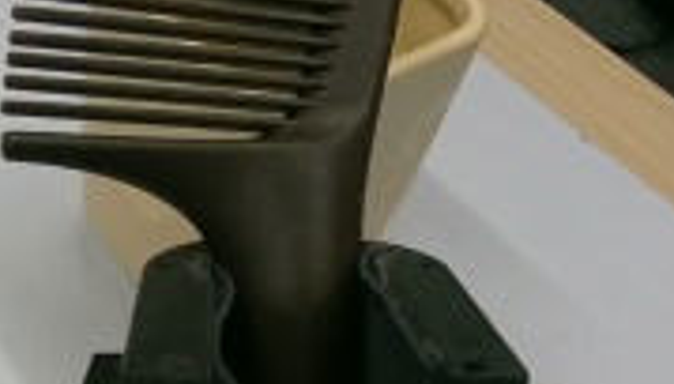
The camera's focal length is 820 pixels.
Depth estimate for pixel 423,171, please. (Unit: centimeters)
33.2

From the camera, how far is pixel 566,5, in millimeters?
1659

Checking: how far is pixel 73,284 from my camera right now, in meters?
0.257

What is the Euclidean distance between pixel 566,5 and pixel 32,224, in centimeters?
153.0

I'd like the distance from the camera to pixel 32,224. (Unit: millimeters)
268

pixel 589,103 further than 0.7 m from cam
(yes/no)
no

